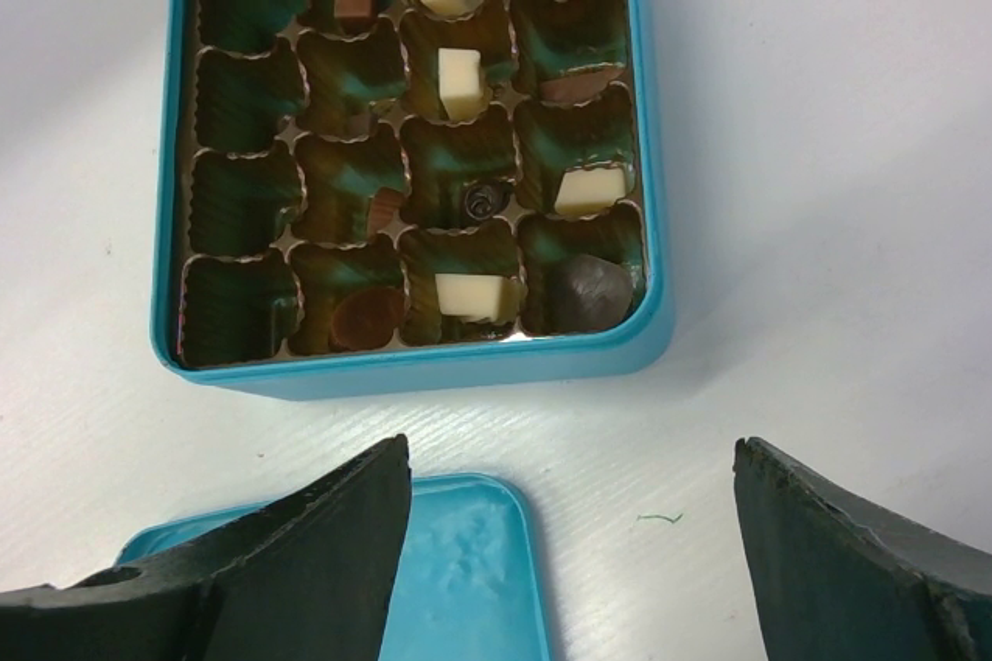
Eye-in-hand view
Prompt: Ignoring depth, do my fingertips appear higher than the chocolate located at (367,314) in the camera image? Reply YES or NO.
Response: NO

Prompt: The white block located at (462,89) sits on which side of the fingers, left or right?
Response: left

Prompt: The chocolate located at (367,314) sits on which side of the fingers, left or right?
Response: left

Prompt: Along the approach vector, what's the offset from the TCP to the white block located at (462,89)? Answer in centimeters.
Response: 16

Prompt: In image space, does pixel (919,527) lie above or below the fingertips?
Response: below

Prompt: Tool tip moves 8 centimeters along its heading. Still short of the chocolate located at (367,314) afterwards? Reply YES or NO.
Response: YES

